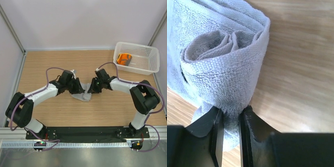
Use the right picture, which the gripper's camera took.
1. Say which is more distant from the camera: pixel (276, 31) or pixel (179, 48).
Checking pixel (276, 31) against pixel (179, 48), the farther from the camera turns out to be pixel (179, 48).
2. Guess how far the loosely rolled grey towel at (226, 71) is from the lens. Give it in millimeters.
In this image, the depth of the loosely rolled grey towel at (226, 71) is roughly 97 mm.
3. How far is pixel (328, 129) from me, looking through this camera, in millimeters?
The estimated depth of pixel (328, 129) from the camera is 144 mm.
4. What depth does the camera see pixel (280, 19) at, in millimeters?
Pixel (280, 19) has a depth from the camera of 121 mm.
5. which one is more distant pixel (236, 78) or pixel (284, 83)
In this photo, of pixel (236, 78) and pixel (284, 83), the more distant one is pixel (284, 83).
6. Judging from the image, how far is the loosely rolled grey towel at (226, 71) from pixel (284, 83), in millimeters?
A string stretched from the loosely rolled grey towel at (226, 71) to pixel (284, 83) would measure 66 mm.
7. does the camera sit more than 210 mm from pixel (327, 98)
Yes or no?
no
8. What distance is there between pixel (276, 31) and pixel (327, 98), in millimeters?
Measured point to point, pixel (276, 31) and pixel (327, 98) are 67 mm apart.
